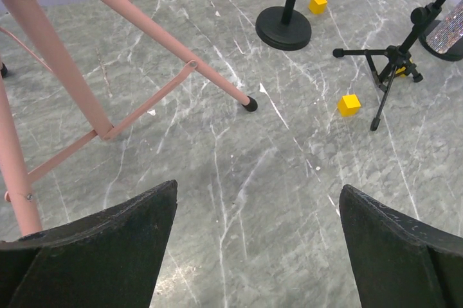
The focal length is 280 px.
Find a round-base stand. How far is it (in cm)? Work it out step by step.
Position in the image: (284, 36)
Edges: (256, 21), (310, 36)
Size in the image = sqrt((310 - 256)**2 + (36 - 21)**2) = 56 px
Real size ~ 10.7 cm
Distance from the camera = focal length * real size / size in the image = 280 * 10.7 / 56 = 53.5 cm
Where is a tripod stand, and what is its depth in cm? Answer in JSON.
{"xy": [399, 67], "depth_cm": 45.0}
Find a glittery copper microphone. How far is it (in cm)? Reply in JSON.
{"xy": [454, 27], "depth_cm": 41.8}
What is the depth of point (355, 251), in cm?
12.1
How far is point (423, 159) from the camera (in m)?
0.46
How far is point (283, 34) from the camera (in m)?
0.51
